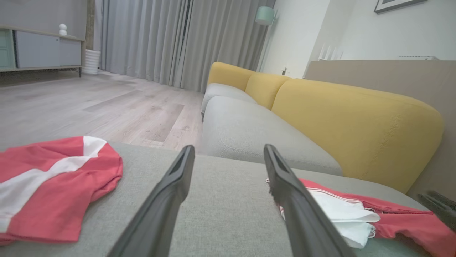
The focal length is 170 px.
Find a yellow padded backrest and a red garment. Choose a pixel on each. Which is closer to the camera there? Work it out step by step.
Yellow padded backrest: at (376, 127), depth: about 67.3 cm
Red garment: at (417, 223), depth: about 28.4 cm
Comparison: 28.4 < 67.3
Closer: red garment
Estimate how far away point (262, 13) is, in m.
2.810
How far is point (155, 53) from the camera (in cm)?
324.1
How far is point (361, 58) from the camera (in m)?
1.449
